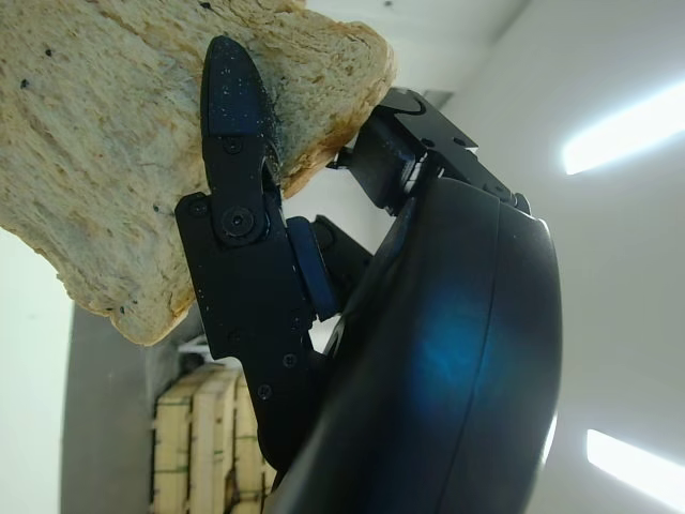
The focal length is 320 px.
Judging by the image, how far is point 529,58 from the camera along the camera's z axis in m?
2.954

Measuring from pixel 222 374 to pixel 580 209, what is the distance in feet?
12.629

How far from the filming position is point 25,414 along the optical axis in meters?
0.435

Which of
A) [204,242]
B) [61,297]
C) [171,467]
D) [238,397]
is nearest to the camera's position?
[204,242]

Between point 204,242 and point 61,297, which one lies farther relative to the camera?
point 61,297

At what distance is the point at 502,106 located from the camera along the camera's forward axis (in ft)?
10.691

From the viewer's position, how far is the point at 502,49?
3.344 meters

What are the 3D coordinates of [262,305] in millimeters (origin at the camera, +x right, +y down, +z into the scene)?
(-16, 12, 75)

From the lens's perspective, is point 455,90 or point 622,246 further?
point 455,90

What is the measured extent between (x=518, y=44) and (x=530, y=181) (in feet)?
4.807

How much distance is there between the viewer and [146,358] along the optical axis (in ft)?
10.134

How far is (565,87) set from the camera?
252.2cm

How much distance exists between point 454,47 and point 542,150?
1641 mm

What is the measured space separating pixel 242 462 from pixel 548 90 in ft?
14.457

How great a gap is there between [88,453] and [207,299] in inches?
114.91

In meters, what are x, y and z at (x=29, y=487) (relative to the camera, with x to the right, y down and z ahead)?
(-0.429, 0.330, 0.432)

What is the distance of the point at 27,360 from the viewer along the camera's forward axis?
0.441m

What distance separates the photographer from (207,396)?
3.208 m

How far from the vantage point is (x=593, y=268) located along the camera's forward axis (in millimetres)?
2109

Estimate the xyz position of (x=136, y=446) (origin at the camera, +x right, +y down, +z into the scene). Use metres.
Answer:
(-1.706, 1.662, 2.764)

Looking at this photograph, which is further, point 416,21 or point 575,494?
point 416,21

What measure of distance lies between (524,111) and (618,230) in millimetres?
1498

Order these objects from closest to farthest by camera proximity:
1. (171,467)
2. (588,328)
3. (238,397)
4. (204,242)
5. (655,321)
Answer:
1. (204,242)
2. (655,321)
3. (588,328)
4. (171,467)
5. (238,397)
